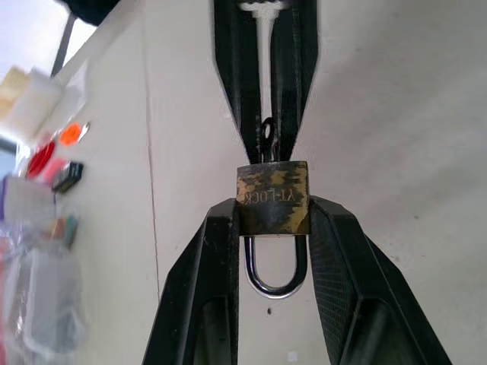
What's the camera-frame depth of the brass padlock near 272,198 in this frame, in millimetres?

about 94 millimetres

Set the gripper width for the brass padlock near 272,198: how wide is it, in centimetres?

about 2.3 centimetres

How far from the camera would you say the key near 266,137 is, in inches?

about 4.2 inches

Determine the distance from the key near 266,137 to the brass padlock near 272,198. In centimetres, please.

about 2.4 centimetres

